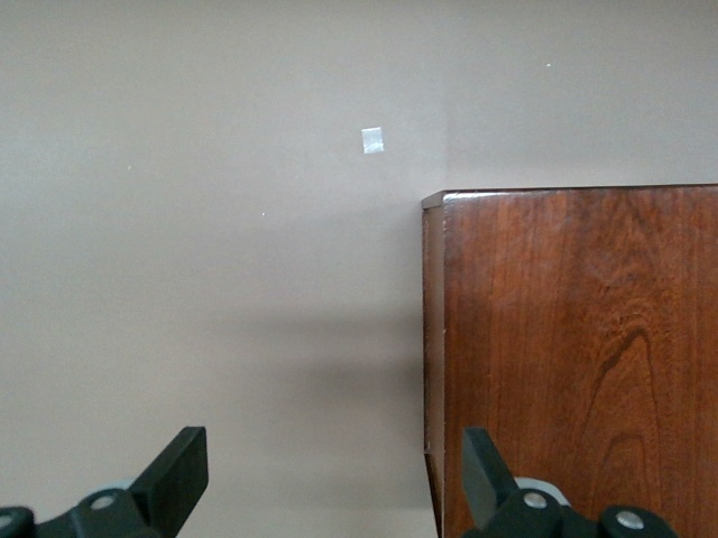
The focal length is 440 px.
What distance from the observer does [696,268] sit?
13.30 inches

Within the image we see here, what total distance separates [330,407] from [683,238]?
1.428ft

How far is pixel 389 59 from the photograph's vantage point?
522 mm

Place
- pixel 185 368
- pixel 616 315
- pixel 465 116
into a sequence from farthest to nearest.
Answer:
pixel 185 368 > pixel 465 116 > pixel 616 315

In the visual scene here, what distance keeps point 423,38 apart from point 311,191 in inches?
8.93

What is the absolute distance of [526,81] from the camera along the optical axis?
1.706 feet

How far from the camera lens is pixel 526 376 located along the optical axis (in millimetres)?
353

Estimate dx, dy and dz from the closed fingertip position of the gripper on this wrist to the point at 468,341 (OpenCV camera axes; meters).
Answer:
(0.096, -0.008, 0.186)

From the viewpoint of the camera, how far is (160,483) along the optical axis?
11.8cm

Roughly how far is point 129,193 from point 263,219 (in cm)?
17.6

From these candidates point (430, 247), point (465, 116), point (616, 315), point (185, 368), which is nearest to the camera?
point (616, 315)

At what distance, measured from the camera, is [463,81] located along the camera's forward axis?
1.714 ft

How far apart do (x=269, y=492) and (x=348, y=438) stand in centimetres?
13.8

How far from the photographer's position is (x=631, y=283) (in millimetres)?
341

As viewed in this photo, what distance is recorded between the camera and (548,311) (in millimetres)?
345

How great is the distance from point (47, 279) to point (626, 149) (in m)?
0.760

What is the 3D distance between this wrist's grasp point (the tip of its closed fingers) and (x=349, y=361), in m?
0.412

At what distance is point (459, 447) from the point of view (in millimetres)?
362

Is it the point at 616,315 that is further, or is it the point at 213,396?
the point at 213,396

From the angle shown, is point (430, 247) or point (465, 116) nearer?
point (430, 247)

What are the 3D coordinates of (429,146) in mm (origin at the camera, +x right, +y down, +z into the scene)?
(82, -157, 534)

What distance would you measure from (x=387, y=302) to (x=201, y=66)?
14.68 inches

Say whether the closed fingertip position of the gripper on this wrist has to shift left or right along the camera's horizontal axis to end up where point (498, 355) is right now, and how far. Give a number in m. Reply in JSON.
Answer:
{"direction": "right", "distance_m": 0.121}

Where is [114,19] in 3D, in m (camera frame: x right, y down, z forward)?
(-0.303, -0.312, 0.528)

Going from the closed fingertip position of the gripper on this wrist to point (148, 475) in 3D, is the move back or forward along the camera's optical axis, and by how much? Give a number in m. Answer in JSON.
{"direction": "back", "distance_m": 0.045}

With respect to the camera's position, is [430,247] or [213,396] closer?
[430,247]

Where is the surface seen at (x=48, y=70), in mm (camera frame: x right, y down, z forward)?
(-392, -255, 539)
